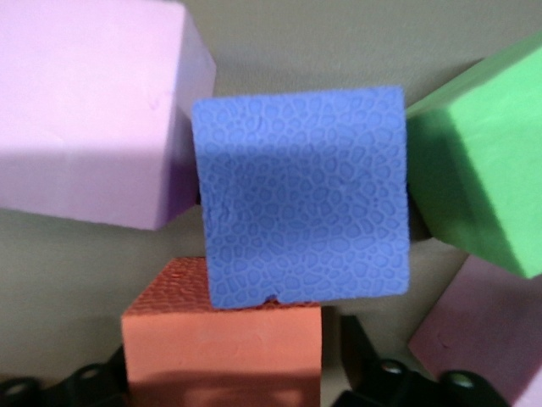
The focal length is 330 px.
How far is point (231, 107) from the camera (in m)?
0.085
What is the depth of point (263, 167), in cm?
8.7
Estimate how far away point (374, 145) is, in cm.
8.6
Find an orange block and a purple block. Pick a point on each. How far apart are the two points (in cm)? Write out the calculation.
Orange block: pixel (221, 353), depth: about 9.7 cm
Purple block: pixel (304, 197), depth: about 8.9 cm
Offset in the image plane: about 5.2 cm
Depth offset = 9.7 - 8.9 = 0.8 cm
Total distance = sqrt(offset in the image plane^2 + depth offset^2) = sqrt(5.2^2 + 0.8^2) = 5.3 cm
